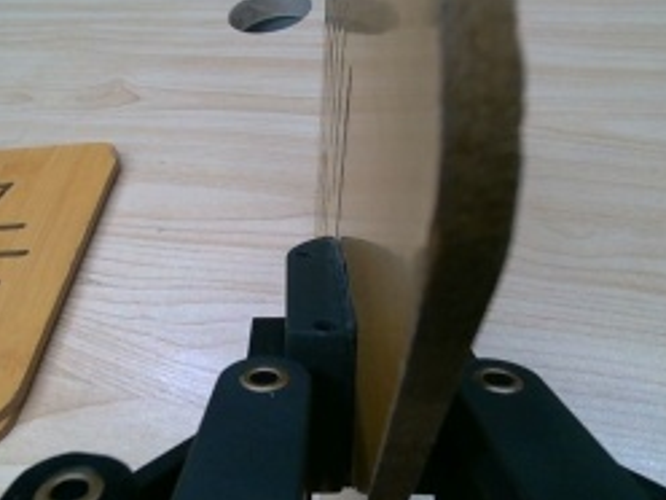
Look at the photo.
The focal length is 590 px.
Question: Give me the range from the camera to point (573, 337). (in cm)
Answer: Approximately 18.6 centimeters.

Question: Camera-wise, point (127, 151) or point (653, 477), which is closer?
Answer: Point (653, 477).

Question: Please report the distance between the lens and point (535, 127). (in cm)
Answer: Approximately 25.1 centimeters.

